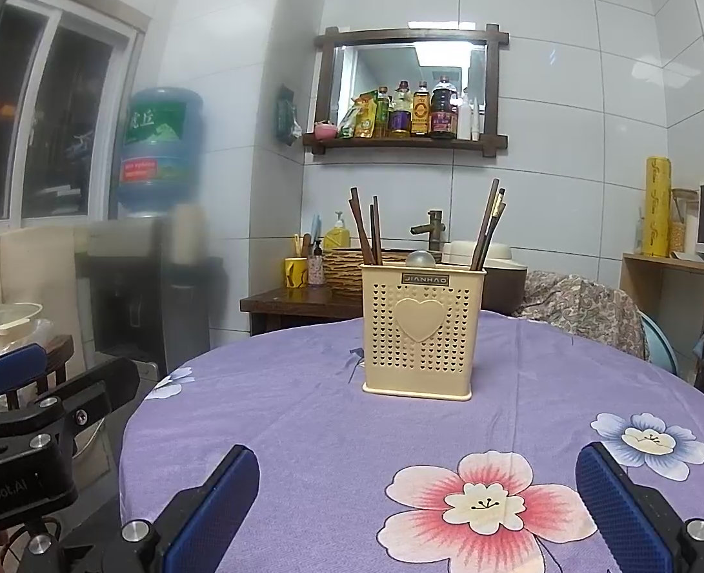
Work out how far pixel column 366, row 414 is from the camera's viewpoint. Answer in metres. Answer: 0.413 m
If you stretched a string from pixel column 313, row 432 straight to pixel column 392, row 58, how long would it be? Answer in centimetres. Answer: 153.6 cm
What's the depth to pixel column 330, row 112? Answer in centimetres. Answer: 151.4 cm
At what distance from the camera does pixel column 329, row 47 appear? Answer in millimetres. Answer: 1466 mm
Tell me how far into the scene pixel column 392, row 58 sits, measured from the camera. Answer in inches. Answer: 56.8 in
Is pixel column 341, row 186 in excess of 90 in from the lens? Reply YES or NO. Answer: NO
